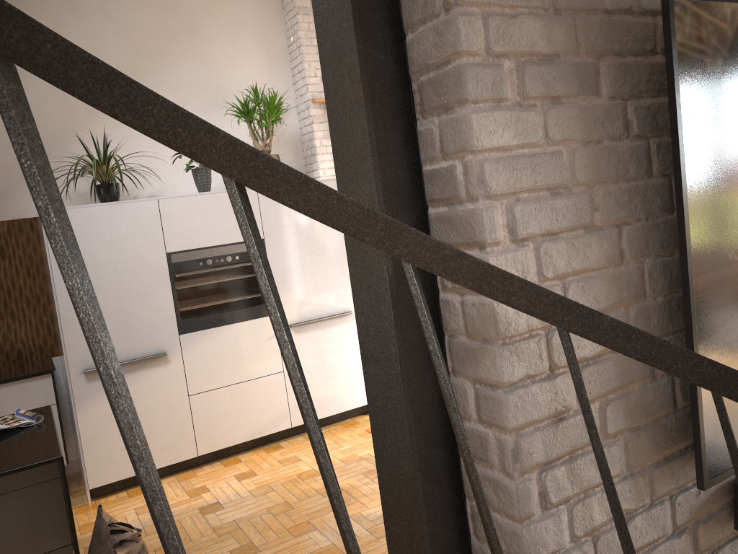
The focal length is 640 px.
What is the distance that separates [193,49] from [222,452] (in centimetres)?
332

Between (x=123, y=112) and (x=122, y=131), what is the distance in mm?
4927

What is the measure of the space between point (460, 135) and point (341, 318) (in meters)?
4.35

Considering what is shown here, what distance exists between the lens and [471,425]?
3.46 ft

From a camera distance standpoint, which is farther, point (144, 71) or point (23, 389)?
point (144, 71)

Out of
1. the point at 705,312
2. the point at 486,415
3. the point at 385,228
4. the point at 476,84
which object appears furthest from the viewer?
the point at 705,312

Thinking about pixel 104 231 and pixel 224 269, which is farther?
pixel 224 269

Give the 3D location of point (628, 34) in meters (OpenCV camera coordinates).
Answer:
(0.45, -0.37, 1.11)

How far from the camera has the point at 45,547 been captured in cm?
278

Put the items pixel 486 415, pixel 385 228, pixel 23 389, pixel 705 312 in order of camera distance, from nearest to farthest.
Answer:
pixel 385 228 → pixel 486 415 → pixel 705 312 → pixel 23 389

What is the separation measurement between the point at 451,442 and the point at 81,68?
0.83m

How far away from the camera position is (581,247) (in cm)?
105

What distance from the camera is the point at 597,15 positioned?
3.54 ft

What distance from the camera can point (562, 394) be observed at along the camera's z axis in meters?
1.03

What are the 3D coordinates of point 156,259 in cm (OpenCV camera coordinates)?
(-151, 7, 453)

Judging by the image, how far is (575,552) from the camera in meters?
1.04

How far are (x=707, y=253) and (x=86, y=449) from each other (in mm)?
4270

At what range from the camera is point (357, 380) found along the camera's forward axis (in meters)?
5.30

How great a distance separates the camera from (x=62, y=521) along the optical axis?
2817mm

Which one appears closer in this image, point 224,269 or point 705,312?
point 705,312

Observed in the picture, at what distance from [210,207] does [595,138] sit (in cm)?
397

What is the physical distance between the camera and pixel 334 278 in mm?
5206

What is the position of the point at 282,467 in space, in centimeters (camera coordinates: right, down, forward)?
(-61, 153, 449)
